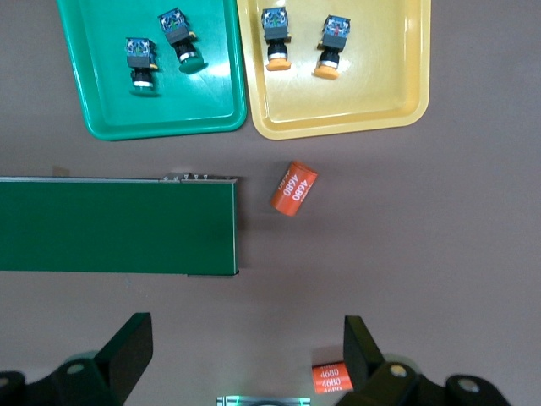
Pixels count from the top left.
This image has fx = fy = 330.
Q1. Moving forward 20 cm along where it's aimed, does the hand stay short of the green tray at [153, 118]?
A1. yes

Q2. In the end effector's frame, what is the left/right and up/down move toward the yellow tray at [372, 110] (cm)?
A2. right 17, then up 17

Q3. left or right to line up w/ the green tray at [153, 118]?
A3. left

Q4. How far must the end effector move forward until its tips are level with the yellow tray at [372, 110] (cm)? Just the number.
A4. 37

